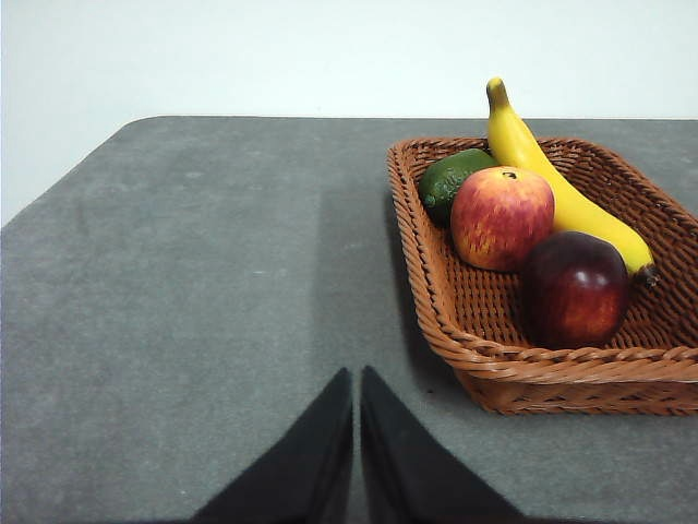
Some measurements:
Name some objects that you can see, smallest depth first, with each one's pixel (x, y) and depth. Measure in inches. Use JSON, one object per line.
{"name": "dark red apple", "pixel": [576, 285], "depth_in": 10.3}
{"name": "brown wicker basket", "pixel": [469, 316], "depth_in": 12.4}
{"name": "dark red apple", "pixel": [498, 214], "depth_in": 12.8}
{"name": "green avocado", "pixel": [438, 186], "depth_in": 15.4}
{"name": "yellow banana", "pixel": [510, 141], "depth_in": 15.8}

